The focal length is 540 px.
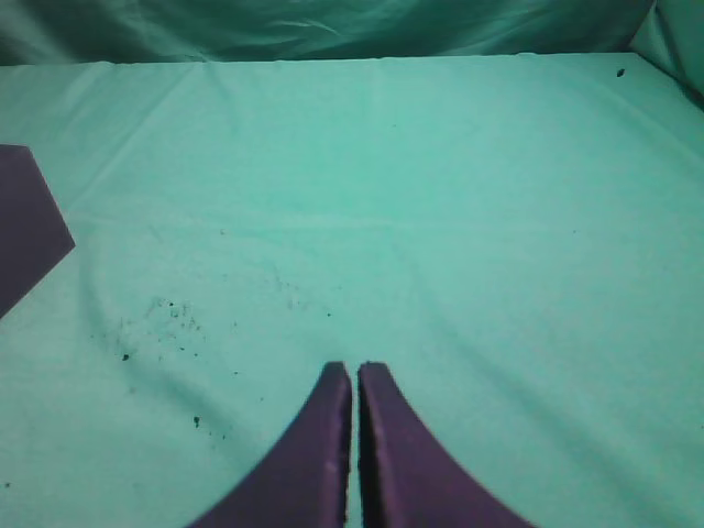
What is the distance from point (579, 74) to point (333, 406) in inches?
23.10

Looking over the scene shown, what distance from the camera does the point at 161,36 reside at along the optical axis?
0.717 meters

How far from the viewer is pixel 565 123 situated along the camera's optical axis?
49.8 centimetres

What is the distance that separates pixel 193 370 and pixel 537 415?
181mm

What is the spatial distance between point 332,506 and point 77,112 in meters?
0.638

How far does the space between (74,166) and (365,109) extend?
282 millimetres

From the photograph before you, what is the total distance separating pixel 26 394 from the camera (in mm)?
293

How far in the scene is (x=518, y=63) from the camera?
2.038ft

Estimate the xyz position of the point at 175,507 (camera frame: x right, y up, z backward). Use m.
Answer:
(-0.078, -0.115, -0.237)

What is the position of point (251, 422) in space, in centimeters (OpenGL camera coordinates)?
(-5.1, -8.8, -26.8)

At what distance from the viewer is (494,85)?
0.578 meters

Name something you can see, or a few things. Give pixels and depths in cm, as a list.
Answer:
- cube [28, 226]: 35.3 cm

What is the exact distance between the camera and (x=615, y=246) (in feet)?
1.168

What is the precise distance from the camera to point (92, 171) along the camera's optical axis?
0.489m

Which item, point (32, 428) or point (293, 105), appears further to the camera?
point (293, 105)

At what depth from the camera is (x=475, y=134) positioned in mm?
494

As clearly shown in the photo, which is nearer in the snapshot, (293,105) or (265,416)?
(265,416)

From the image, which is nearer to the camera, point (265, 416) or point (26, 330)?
point (265, 416)
